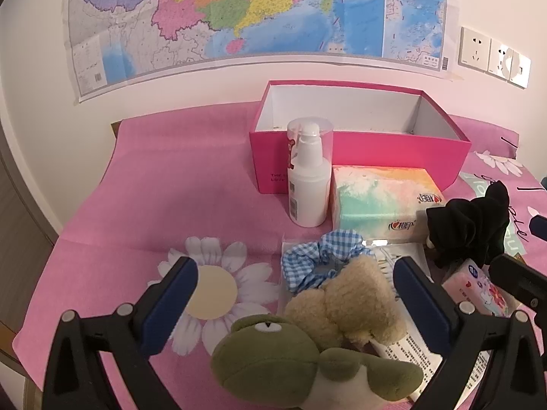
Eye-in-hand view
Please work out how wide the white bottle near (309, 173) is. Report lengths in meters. That'd be about 0.042 m.
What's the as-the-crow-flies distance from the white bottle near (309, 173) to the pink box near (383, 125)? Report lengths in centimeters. 26.8 cm or so.
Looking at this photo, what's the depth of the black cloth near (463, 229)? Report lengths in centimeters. Somewhere near 16.0 cm.
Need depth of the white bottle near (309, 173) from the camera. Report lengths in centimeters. Depth: 21.9 cm.
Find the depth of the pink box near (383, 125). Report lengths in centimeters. The camera is 40.9 cm from the pink box near (383, 125).
